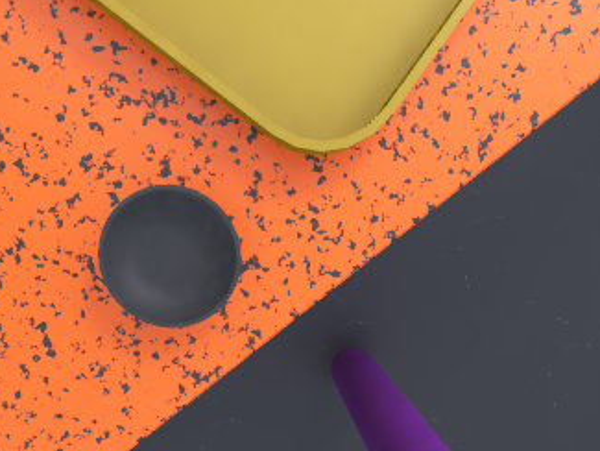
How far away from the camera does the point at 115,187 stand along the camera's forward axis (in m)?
0.35

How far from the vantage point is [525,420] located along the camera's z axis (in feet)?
3.54

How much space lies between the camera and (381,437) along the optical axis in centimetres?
64.6

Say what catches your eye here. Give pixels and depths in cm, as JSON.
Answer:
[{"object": "bowl", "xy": [168, 255], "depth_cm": 35.0}]

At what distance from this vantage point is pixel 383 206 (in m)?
0.37

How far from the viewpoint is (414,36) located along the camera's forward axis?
1.195 feet

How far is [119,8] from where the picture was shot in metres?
0.33

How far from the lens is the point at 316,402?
103.7 centimetres

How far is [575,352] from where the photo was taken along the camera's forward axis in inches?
42.67
